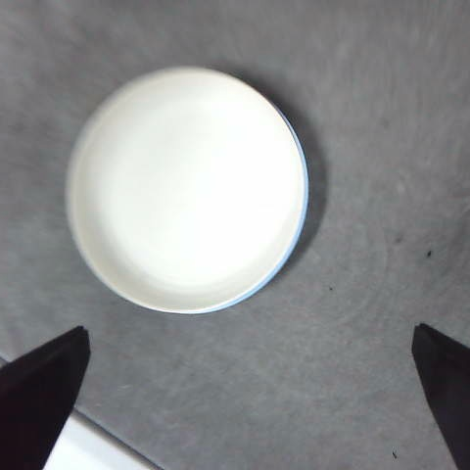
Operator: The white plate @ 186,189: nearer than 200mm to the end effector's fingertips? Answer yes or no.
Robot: no
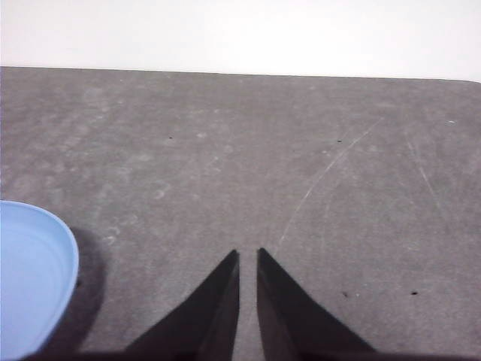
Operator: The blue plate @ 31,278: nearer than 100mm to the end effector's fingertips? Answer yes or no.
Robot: no
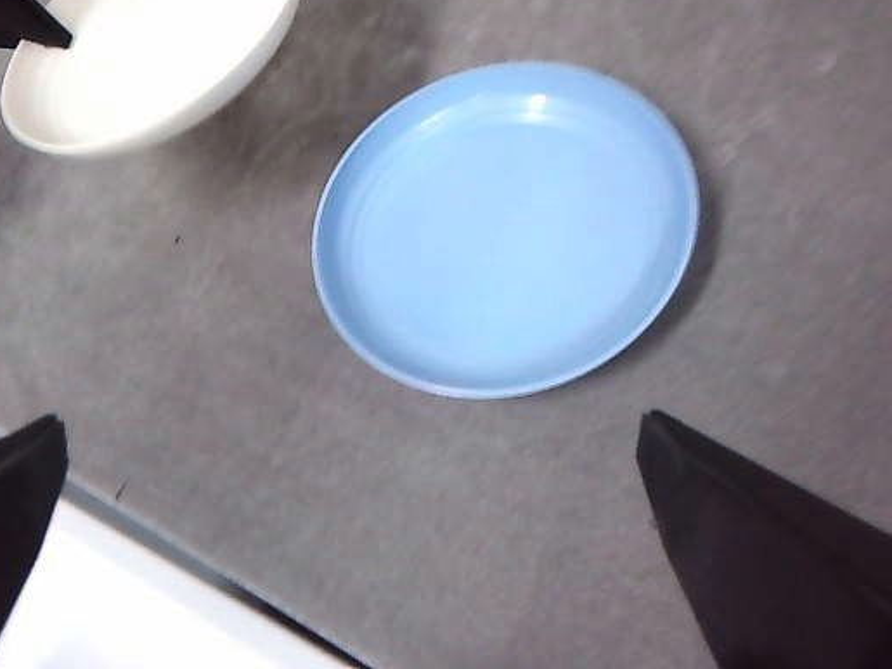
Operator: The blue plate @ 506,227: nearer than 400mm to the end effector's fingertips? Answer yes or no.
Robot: yes
